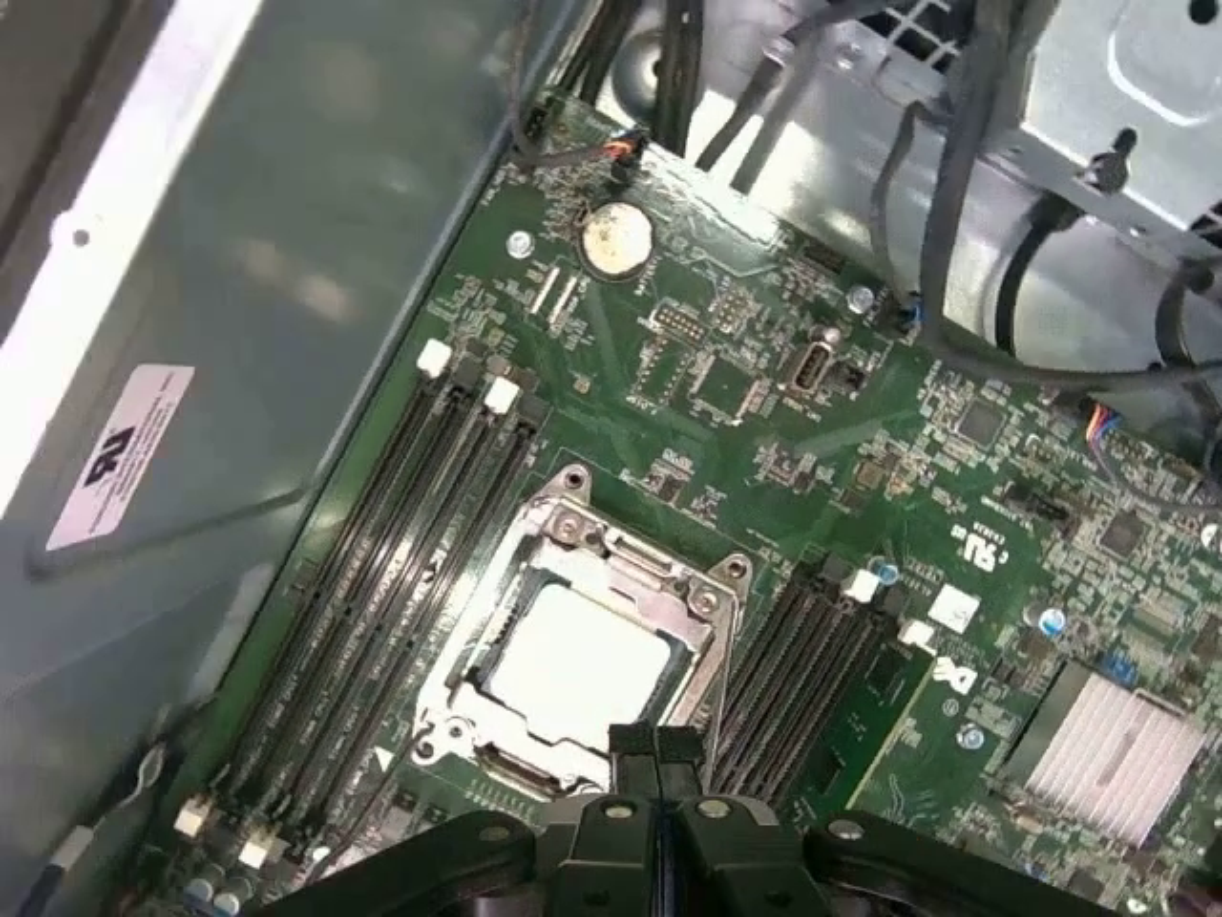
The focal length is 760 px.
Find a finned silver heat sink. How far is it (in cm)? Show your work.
Pixel: (1117, 755)
Opposite edges: (1081, 821), (1150, 702)
Size in pixels = √((1150 - 1081)² + (821 - 702)²) = 138 px
Physical size ≈ 4.3 cm
Distance = focal length · physical size / size in pixels = 760 · 4.3 / 138 = 23.7 cm
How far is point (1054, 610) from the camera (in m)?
0.230
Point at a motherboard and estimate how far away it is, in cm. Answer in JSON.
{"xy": [764, 409], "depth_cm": 22.8}
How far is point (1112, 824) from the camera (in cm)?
23.5
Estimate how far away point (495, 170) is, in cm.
21.9
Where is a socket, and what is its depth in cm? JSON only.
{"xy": [650, 545], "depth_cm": 22.5}
